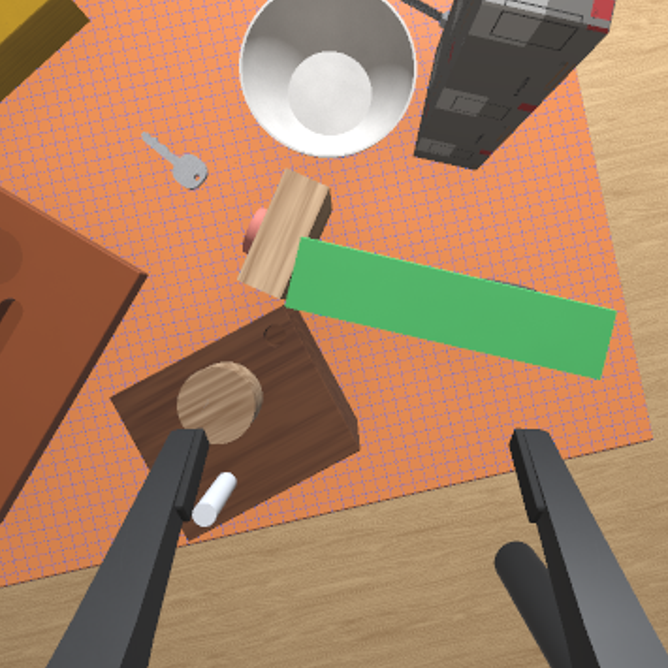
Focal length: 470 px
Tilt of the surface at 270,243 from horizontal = 0 deg
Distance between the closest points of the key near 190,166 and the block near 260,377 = 3.9 inches
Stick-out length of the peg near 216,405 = 0.8 inches
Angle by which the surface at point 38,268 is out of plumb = 90 deg
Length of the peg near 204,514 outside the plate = 1.5 inches
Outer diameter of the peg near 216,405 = 1.5 inches
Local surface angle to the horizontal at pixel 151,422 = 0 deg
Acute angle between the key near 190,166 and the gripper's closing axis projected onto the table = 39 deg
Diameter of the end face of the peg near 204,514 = 0.4 inches
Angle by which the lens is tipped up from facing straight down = 4 deg
